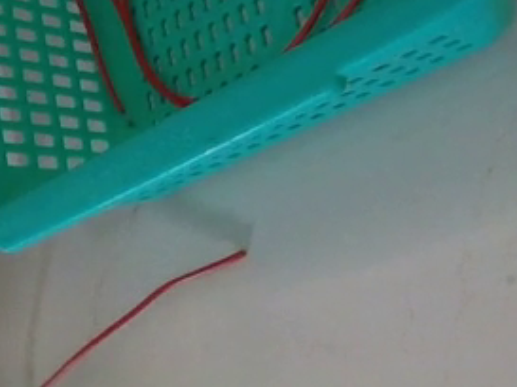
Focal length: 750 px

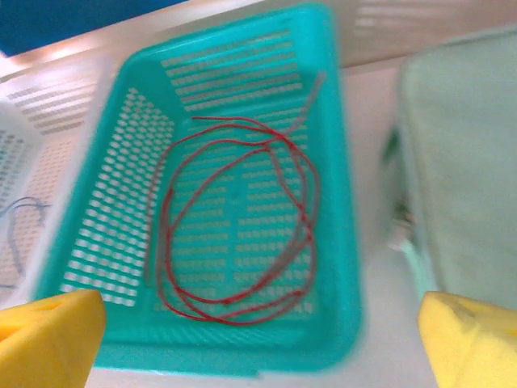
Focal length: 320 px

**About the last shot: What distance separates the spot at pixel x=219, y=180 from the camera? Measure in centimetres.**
Somewhere near 39.3 cm.

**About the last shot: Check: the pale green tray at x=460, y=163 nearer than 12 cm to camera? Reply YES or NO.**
NO

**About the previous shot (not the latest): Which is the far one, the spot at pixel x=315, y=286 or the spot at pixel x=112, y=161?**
I'd go with the spot at pixel x=315, y=286.

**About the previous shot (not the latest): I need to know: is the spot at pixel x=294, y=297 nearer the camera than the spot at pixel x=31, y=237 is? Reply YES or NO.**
NO

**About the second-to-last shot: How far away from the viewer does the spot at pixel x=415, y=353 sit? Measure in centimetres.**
It's 27.6 cm away.

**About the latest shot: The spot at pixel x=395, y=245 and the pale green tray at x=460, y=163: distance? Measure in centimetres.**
Somewhere around 8.0 cm.

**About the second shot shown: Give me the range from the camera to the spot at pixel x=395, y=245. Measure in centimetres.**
25.9 cm, roughly.

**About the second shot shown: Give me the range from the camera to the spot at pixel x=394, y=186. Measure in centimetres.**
About 31.8 cm from the camera.

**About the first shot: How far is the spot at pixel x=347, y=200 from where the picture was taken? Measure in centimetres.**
The spot at pixel x=347, y=200 sits about 30.4 cm away.

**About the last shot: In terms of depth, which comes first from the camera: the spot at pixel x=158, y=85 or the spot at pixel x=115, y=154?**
The spot at pixel x=115, y=154 is closer to the camera.

